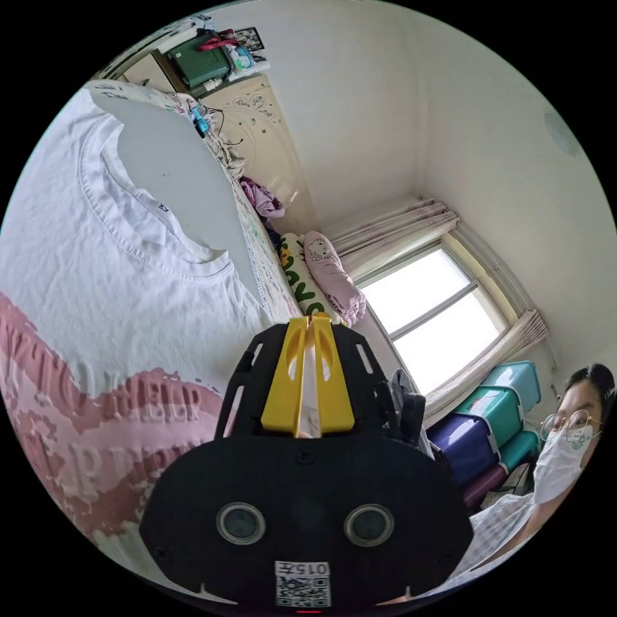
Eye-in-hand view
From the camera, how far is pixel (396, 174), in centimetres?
Maybe 206.0 cm.
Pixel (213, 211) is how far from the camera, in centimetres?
Close to 34.2 cm.
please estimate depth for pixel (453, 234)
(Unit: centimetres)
I'd estimate 207.2 cm.
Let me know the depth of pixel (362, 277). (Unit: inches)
Roughly 88.1 in.
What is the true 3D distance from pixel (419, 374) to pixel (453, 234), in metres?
My estimate is 2.122 m.
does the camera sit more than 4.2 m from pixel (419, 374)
No.
